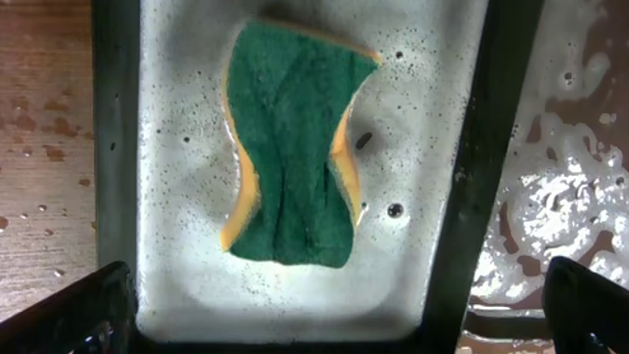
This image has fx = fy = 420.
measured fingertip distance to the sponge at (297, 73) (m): 0.111
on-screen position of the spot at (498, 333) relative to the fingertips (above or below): below
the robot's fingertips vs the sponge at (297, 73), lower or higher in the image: lower
